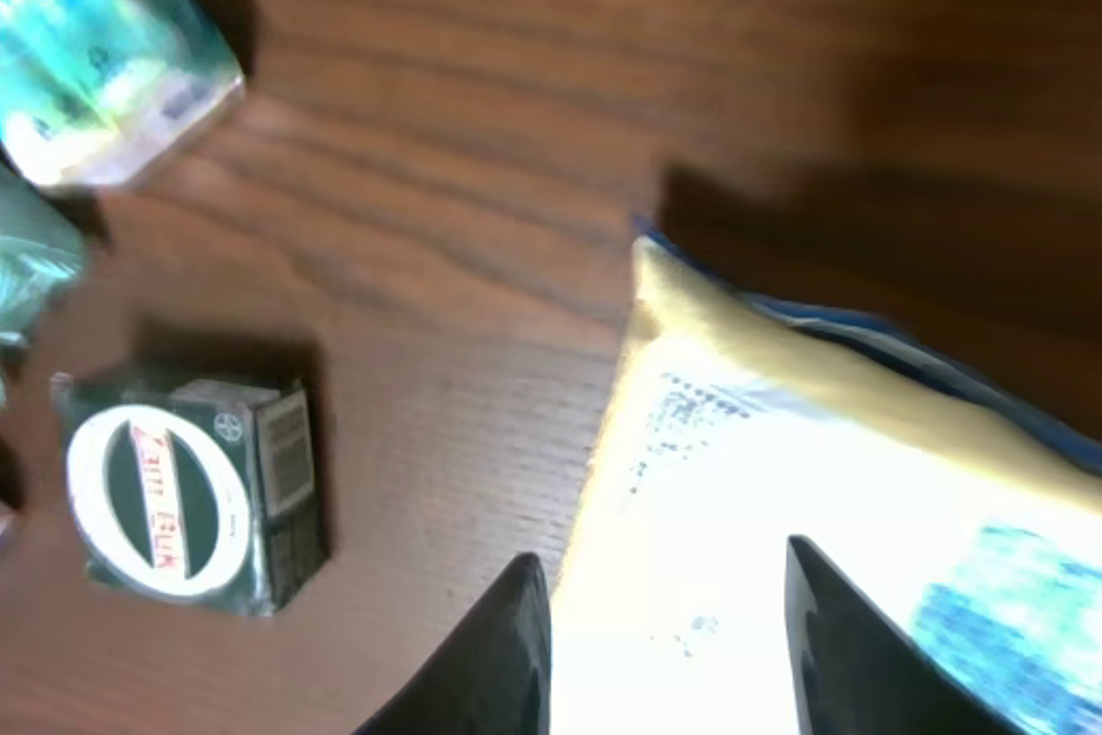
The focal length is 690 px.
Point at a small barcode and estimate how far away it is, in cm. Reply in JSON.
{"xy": [285, 431], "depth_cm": 18.5}
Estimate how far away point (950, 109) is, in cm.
14.5
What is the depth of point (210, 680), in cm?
23.1
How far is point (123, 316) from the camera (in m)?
0.201
